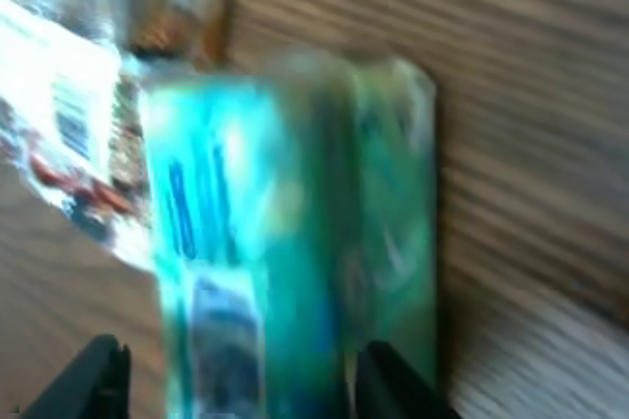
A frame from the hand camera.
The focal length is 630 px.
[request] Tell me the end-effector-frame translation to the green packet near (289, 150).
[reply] 0.4 centimeters right, 3.3 centimeters up and 0.8 centimeters forward
